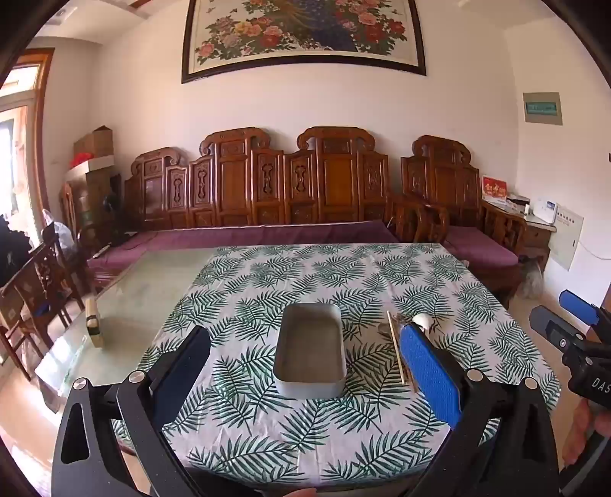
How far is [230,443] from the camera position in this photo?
0.269m

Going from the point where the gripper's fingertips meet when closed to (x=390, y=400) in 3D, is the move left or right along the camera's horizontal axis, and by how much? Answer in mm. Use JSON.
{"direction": "right", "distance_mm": 149}

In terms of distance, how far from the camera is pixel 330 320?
523 mm

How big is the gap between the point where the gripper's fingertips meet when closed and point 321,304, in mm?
388

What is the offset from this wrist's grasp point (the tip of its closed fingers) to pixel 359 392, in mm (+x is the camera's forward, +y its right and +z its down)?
(228, 96, 198)

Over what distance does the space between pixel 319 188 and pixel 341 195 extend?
15.8 centimetres

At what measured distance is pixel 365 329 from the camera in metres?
0.503

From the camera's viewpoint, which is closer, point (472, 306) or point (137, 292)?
point (472, 306)

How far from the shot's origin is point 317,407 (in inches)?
13.27

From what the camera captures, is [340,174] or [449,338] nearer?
[449,338]

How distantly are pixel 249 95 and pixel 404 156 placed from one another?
1161mm

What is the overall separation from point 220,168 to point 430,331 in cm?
155.7

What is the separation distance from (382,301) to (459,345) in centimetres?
23.9

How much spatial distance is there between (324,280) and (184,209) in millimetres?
1345

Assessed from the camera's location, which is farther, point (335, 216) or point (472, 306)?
point (335, 216)

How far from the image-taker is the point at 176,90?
124.4 centimetres

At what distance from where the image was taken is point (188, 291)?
2.150ft

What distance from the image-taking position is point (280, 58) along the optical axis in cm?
116.6

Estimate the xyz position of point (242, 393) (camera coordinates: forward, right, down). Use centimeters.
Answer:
(36.1, -11.2, 23.7)

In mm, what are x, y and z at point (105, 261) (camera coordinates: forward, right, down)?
(1092, -1267, 6)

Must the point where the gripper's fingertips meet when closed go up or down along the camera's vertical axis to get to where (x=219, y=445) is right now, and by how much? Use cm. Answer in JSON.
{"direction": "down", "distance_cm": 25.2}

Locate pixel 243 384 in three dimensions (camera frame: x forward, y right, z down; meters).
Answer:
(0.380, -0.114, 0.228)

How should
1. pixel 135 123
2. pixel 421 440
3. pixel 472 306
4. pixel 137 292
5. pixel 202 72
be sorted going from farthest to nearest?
pixel 135 123 > pixel 202 72 > pixel 137 292 > pixel 472 306 > pixel 421 440

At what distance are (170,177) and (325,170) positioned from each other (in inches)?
45.58

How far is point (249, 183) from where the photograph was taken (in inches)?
58.83

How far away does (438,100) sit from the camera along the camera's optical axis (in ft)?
4.029

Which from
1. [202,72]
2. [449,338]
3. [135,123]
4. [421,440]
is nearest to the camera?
[421,440]
